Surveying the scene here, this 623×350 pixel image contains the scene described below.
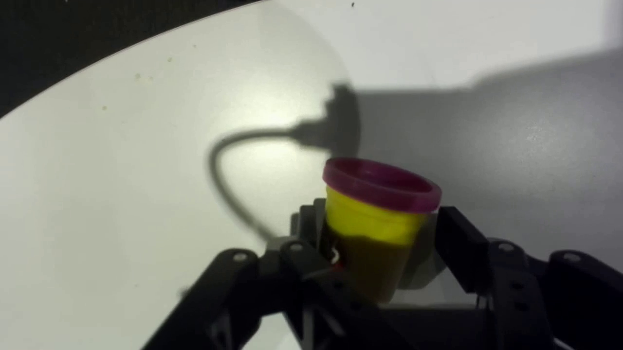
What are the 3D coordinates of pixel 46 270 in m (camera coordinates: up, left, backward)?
(-0.053, 0.151, -0.202)

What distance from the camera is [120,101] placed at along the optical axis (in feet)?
0.607

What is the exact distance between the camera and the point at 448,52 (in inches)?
6.60

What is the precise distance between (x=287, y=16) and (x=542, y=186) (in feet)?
0.485

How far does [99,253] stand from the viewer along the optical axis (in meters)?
0.198

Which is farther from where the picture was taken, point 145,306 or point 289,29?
point 145,306

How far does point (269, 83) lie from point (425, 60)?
0.248ft

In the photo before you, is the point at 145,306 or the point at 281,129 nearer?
the point at 281,129

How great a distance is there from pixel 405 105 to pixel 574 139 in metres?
0.080

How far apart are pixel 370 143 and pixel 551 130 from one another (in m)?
0.084

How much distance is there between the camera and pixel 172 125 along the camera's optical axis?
0.605 feet

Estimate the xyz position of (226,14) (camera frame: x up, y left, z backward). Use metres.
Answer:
(0.079, 0.042, -0.174)

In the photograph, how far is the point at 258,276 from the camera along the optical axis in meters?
0.114

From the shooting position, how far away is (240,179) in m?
0.185

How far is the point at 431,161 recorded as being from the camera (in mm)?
175

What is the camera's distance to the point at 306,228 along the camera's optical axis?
14.1 cm

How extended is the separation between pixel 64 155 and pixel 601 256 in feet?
0.915

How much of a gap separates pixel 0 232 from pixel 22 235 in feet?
0.043

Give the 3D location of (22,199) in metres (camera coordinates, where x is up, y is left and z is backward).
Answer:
(-0.012, 0.160, -0.197)

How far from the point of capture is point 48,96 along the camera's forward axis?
18.8 centimetres
